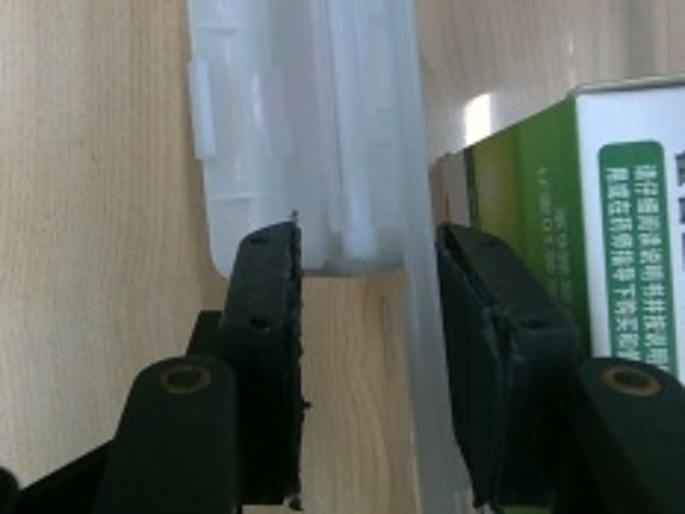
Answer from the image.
The spot at (612, 66) is at a depth of 181mm.
The spot at (462, 93) is at a depth of 180mm.
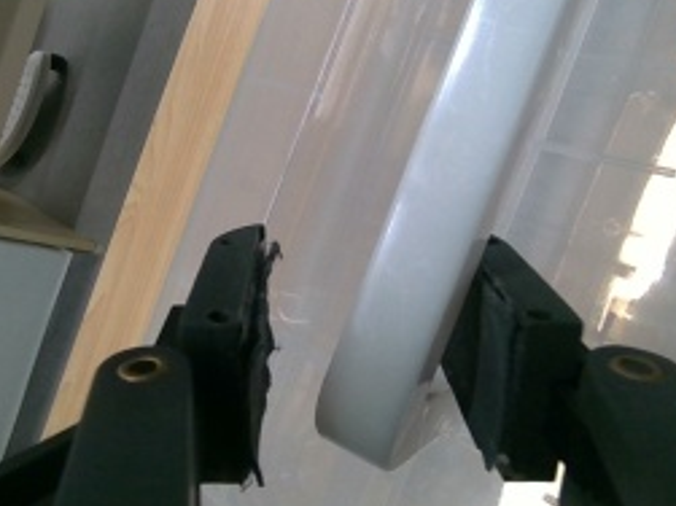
The spot at (612, 41) is at a depth of 285mm.
The spot at (9, 265) is at a depth of 1333mm.
